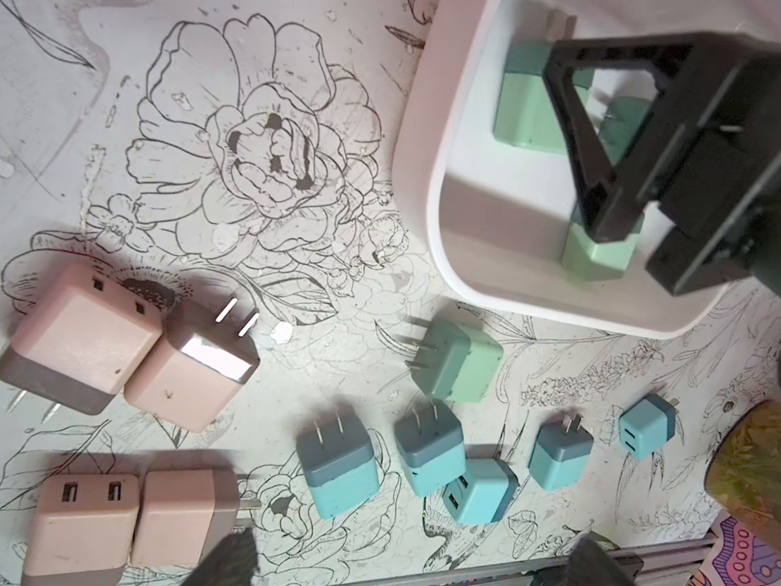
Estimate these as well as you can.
1. Looking down the gripper's axis, how far ahead of the tips is the plug at <86, 510>?
[A] 16 cm
[B] 9 cm
[C] 52 cm
[D] 29 cm
[B] 9 cm
2. How far to the left or right of where the gripper is pointing is the plug at <86, 510>?
[A] right by 15 cm
[B] left by 15 cm
[B] left by 15 cm
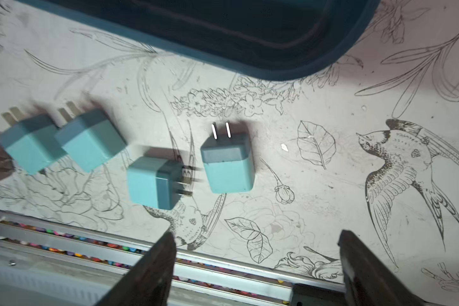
3. Looking down the gripper's axis, how far ahead of the tips is the teal-blue plug at <28, 142>?
[A] 11 cm
[B] 92 cm
[C] 46 cm
[D] 23 cm
[A] 11 cm
4. How far to the left or right of where the gripper is pointing is the teal plug at <225, 151>?
[A] right by 3 cm
[B] left by 3 cm
[B] left by 3 cm
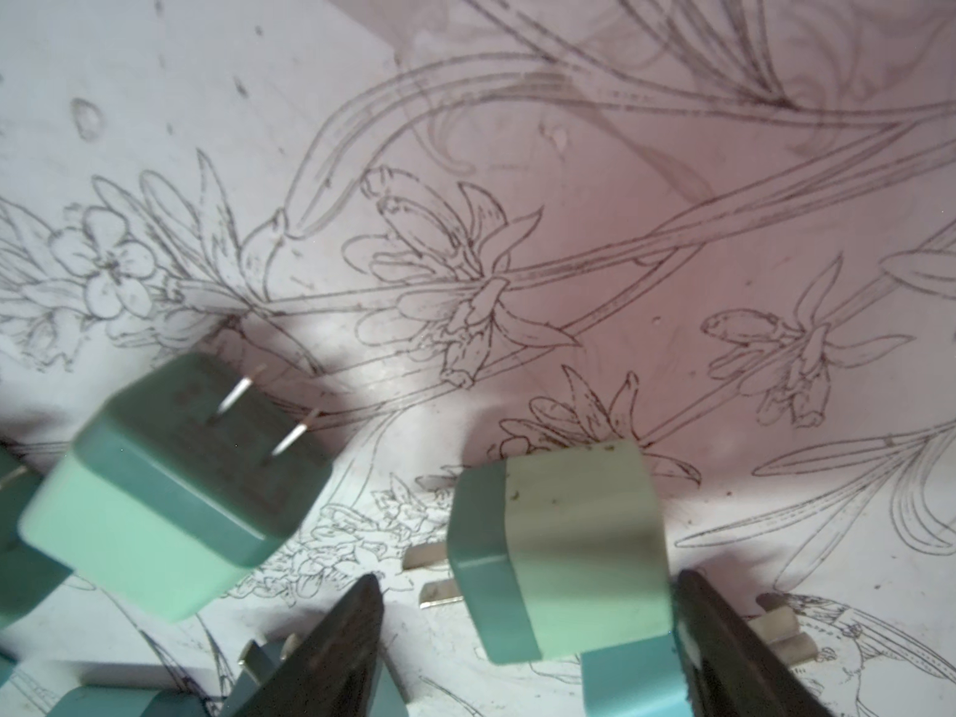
5. How far to the left or right of where the gripper is pointing is the plug at <188, 478>?
[A] left by 7 cm
[B] right by 7 cm
[A] left by 7 cm
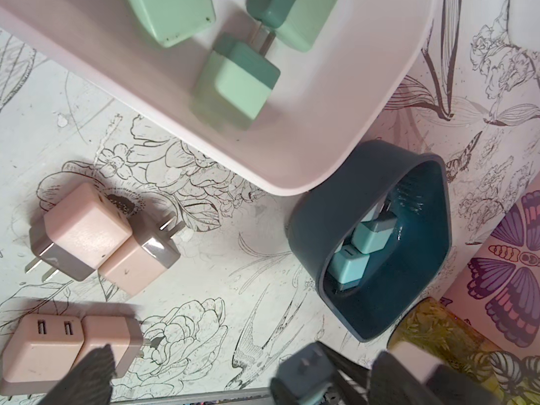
6. How far to the left or right of where the gripper is pointing is the plug at <82, 229>?
[A] right by 10 cm
[B] left by 10 cm
[B] left by 10 cm
